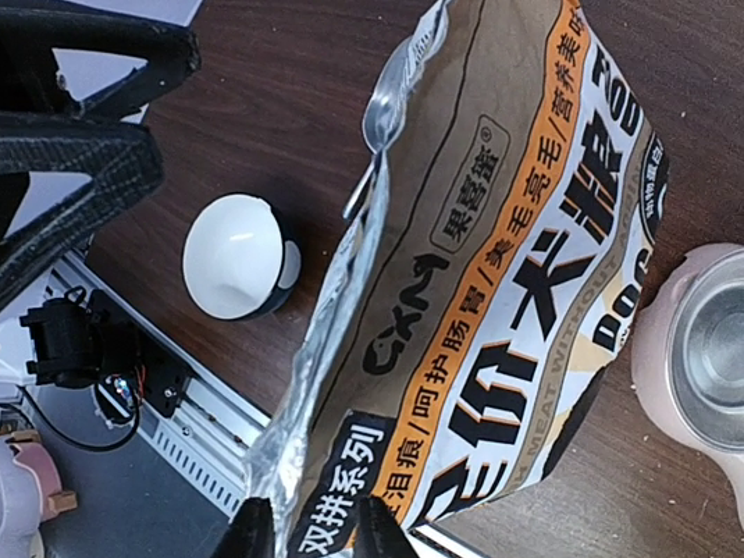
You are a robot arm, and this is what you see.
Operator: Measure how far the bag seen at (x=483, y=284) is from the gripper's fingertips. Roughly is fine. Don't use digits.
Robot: Nine centimetres
